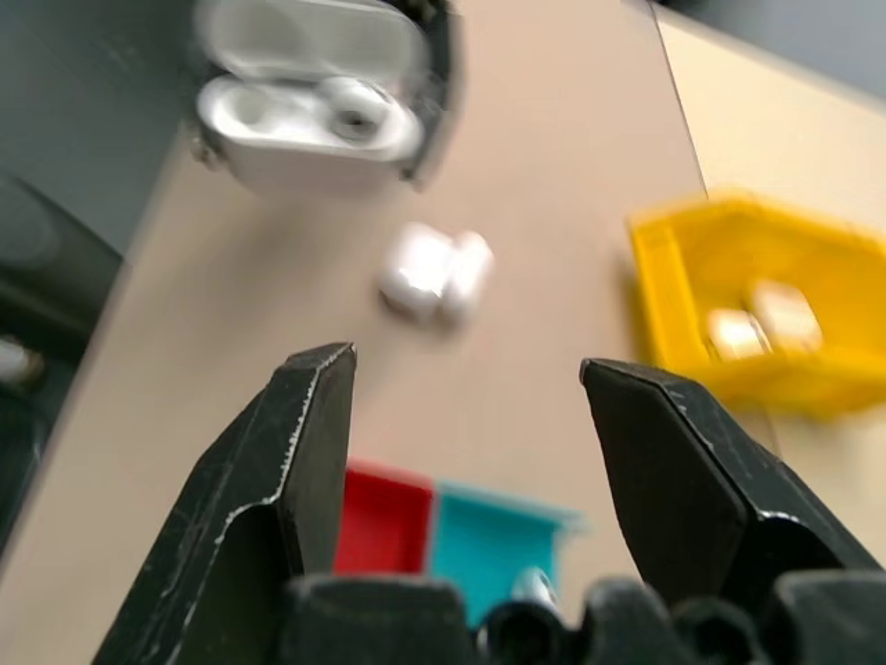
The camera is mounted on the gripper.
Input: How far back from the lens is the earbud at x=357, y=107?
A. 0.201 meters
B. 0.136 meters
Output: B
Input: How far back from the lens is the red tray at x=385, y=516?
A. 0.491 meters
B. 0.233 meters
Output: B
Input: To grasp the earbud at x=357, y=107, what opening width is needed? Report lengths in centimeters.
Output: 1.8 centimeters
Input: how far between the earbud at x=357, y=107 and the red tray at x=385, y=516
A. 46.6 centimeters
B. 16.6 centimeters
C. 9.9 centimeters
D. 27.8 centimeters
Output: B
